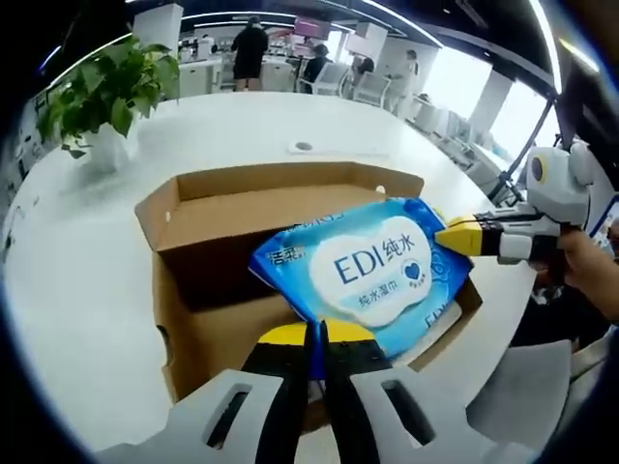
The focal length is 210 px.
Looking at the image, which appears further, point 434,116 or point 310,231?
point 434,116

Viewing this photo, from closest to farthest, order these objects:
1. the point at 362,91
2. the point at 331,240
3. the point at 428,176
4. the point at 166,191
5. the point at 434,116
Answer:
the point at 331,240 → the point at 166,191 → the point at 428,176 → the point at 362,91 → the point at 434,116

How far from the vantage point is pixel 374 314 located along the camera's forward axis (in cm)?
12.0

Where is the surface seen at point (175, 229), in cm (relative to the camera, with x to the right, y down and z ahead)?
(-13.4, -0.1, 16.0)

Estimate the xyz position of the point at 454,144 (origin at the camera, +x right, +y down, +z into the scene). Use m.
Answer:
(1.857, -1.164, 2.138)

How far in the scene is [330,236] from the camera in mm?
140

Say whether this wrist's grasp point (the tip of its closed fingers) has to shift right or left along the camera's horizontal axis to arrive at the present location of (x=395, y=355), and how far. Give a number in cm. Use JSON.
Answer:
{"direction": "right", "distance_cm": 5.6}

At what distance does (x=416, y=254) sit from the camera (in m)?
0.153

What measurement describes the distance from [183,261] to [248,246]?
61mm

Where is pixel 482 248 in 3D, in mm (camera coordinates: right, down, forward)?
(142, 16, 133)

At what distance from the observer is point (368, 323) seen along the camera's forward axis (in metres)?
0.117

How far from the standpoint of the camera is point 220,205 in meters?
0.232

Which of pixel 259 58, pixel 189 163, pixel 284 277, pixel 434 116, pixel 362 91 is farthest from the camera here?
pixel 434 116

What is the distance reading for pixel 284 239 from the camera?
0.426 feet

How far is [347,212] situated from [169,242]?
0.148 metres

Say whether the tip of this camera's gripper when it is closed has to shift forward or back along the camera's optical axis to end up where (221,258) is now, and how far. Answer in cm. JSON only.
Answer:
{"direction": "forward", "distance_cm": 4.0}

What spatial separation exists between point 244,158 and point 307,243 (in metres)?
0.322

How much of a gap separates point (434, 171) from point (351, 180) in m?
0.398

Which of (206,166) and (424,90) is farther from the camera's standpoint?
(424,90)

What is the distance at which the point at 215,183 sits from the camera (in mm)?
262

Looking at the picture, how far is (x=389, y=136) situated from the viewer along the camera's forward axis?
0.661 m

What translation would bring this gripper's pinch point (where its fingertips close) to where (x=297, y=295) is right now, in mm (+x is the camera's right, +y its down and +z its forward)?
(-9, -13, -10)

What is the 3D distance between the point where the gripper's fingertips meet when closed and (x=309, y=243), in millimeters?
43

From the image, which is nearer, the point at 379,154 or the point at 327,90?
the point at 379,154

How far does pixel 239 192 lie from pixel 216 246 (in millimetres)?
152

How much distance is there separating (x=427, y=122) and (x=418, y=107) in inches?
16.49

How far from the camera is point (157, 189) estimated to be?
15.7 centimetres
